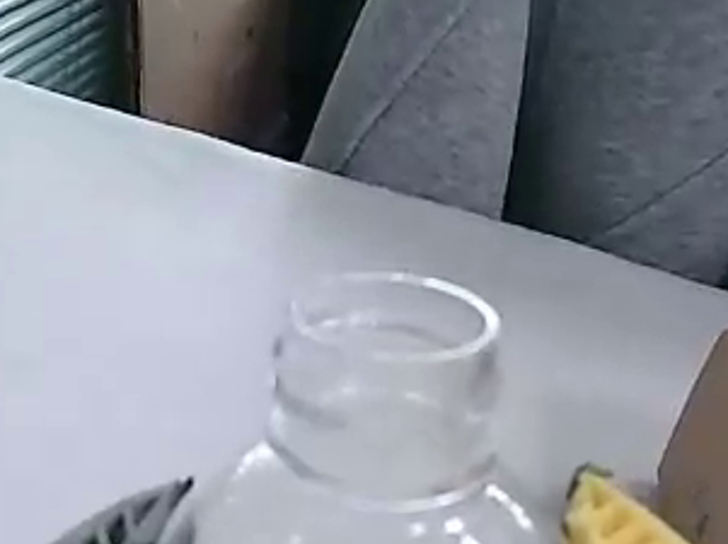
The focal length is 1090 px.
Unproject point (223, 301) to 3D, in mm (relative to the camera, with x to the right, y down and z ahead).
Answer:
(-43, 9, 334)

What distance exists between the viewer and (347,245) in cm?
37.6

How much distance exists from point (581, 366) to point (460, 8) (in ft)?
0.43

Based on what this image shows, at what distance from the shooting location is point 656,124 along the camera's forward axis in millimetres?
389

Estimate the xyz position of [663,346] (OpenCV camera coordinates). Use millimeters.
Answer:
(97, 24, 360)

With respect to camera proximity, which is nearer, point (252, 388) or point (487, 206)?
point (252, 388)

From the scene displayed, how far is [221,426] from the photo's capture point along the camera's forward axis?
28.5cm

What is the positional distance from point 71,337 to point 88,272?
0.03 m

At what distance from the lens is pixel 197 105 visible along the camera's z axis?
3.714ft

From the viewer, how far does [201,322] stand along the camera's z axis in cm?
32.2

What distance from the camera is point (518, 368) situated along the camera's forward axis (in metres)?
0.33

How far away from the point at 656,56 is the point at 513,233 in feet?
0.26

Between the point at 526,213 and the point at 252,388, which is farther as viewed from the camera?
the point at 526,213

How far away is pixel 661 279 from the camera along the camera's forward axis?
1.310 feet

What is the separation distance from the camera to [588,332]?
359mm

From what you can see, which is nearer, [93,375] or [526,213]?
[93,375]

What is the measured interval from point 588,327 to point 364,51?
130 millimetres
